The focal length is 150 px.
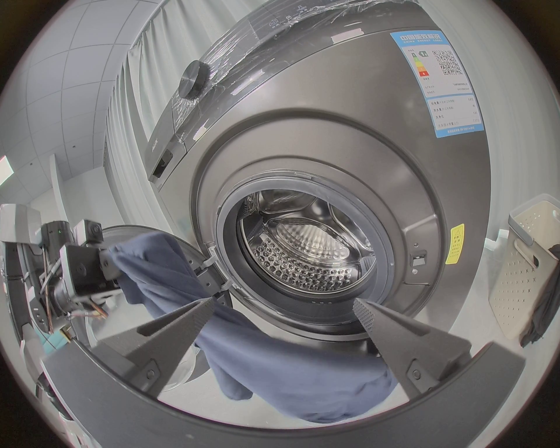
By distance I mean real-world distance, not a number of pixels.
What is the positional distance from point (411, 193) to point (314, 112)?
12.9cm

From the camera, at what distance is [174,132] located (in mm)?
199

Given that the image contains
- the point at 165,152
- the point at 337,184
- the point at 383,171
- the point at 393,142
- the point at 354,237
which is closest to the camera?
the point at 393,142

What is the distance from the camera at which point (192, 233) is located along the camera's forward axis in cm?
34.4

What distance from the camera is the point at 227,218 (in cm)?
26.9

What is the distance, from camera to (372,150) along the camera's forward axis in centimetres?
12.5

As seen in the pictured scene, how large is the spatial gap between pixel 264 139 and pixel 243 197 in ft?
0.282

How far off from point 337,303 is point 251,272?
0.724ft

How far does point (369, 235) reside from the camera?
0.164 metres

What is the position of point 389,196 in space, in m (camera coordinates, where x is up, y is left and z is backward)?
(0.029, -0.117, -0.139)

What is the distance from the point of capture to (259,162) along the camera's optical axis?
0.624ft

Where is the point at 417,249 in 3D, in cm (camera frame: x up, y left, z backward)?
(-3.2, -16.7, -14.4)

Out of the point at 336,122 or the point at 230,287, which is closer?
the point at 336,122

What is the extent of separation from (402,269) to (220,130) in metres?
0.308

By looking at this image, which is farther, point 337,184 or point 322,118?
point 337,184

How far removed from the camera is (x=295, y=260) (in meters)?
0.581

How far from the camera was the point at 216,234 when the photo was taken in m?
0.295

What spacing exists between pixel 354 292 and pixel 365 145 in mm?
277

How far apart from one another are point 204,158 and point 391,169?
0.831 feet

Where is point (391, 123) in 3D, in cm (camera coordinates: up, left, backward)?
(9.1, -10.1, -10.2)

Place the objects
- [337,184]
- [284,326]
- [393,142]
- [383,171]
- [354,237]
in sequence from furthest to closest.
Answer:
1. [354,237]
2. [284,326]
3. [337,184]
4. [383,171]
5. [393,142]

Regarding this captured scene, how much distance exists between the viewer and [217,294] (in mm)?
331

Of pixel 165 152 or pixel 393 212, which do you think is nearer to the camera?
pixel 393 212
